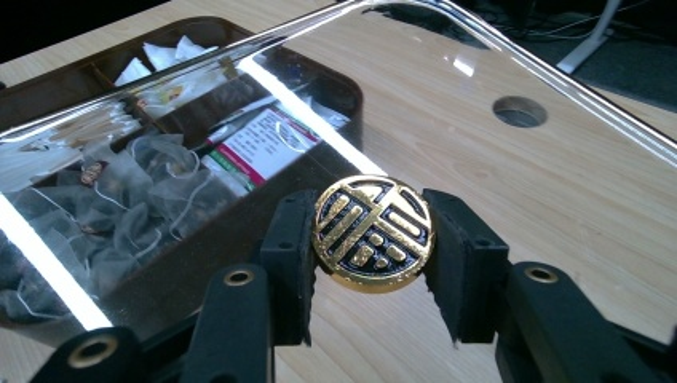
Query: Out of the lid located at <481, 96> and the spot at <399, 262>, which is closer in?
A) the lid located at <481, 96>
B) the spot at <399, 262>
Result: B)
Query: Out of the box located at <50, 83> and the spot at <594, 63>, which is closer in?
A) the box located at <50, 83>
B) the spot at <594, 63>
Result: A)
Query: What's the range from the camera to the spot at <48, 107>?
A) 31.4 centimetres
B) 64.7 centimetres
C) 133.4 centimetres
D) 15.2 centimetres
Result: A)
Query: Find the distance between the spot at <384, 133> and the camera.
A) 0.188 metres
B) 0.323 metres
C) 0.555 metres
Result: B)
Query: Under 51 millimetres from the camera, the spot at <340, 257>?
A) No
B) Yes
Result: A)
